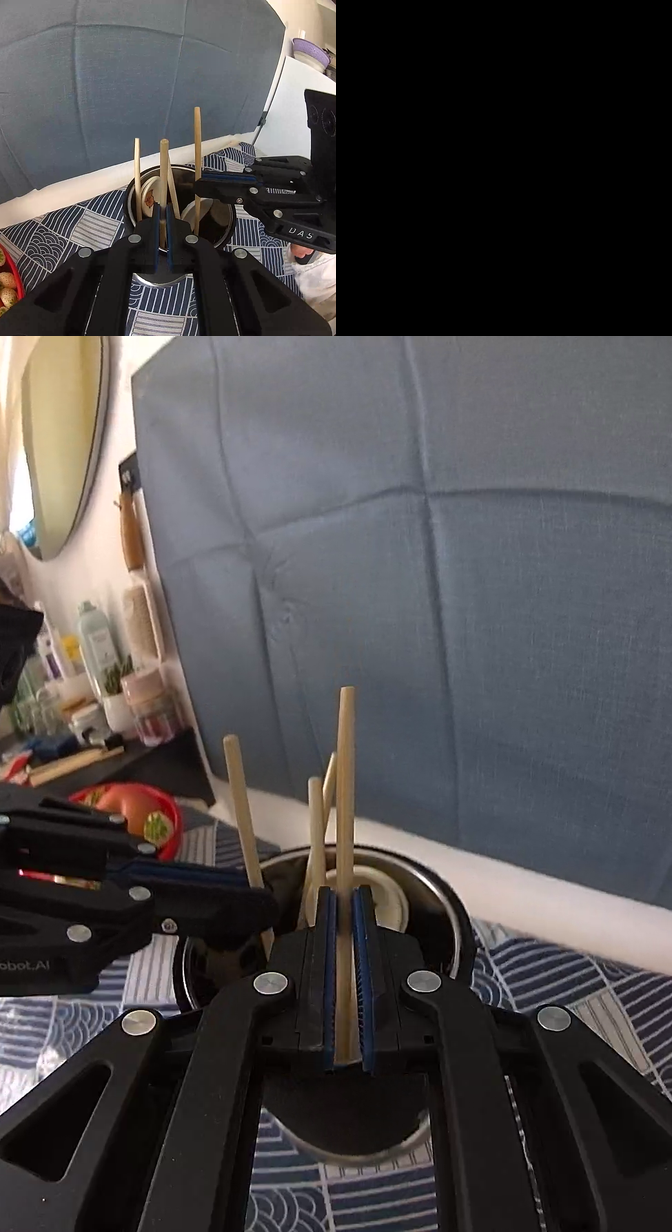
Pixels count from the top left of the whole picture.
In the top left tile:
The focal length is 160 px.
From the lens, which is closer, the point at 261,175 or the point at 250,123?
the point at 261,175

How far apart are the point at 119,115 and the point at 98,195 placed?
168 mm

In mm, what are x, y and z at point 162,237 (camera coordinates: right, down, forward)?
(-4, 55, 117)

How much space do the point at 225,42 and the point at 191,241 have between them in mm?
450

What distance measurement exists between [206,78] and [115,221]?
38.9 centimetres

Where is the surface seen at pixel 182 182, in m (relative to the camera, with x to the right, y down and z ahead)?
(0.016, 0.016, 0.184)

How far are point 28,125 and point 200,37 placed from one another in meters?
0.388

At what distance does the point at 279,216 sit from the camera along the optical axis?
3.15 inches

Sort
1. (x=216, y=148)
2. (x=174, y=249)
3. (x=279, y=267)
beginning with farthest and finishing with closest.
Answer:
1. (x=216, y=148)
2. (x=279, y=267)
3. (x=174, y=249)

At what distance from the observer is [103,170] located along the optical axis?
363mm

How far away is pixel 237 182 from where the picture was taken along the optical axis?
118 millimetres

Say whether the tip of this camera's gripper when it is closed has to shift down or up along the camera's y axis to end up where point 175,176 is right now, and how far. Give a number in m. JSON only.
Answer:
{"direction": "up", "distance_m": 0.025}

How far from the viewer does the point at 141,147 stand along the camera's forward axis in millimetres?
387

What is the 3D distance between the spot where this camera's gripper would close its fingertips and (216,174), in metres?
0.056

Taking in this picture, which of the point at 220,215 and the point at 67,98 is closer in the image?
the point at 220,215

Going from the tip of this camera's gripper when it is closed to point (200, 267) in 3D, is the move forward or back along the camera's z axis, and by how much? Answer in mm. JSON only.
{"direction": "back", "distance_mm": 72}

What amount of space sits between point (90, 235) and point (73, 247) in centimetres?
3.9

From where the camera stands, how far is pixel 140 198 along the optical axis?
0.145m

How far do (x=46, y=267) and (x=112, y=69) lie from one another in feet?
1.180

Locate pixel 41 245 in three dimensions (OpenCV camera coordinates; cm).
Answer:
(-22.7, 14.1, 19.4)

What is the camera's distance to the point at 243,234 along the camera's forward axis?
299 millimetres

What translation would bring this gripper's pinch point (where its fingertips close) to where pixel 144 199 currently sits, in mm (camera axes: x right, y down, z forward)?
(-17, -5, 20)

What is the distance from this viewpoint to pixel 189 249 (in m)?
0.073

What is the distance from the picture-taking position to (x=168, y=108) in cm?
35.4

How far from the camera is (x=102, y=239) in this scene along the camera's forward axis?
24.3cm

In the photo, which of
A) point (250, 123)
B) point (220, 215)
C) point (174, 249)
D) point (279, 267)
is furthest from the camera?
point (250, 123)

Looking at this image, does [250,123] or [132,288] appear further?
[250,123]
